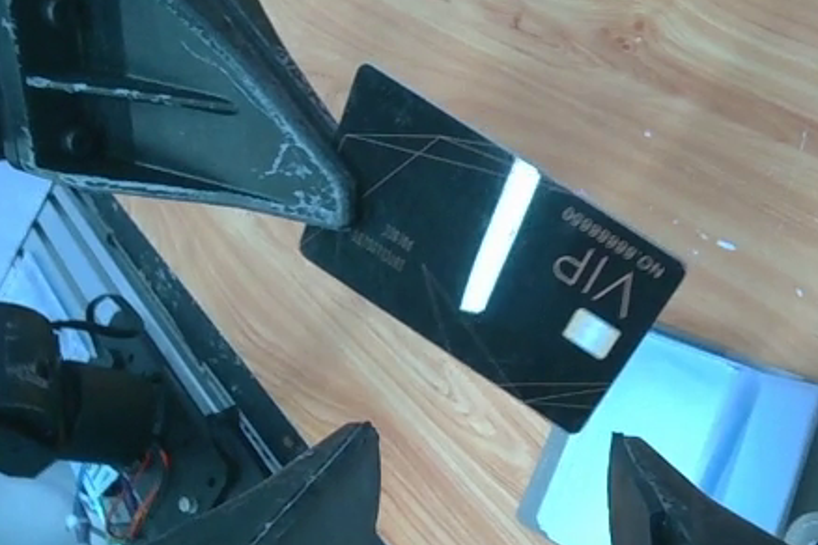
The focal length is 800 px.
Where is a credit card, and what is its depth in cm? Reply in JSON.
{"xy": [521, 279], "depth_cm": 18.1}
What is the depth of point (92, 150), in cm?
19.8
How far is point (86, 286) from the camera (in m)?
0.634
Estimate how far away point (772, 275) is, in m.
0.320
